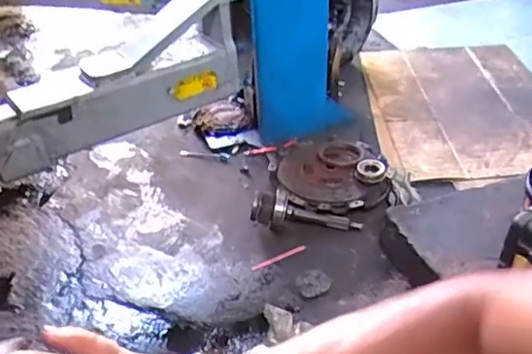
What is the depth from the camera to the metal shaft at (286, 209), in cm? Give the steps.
Edges: (264, 191), (358, 230)
True size across the line of sight ≈ 22.2 cm
Apparent size = sqrt((358 - 264)^2 + (230 - 191)^2) = 102 px
Focal length ≈ 560 px
Depth = focal length * true size / apparent size = 560 * 22.2 / 102 = 121.9 cm
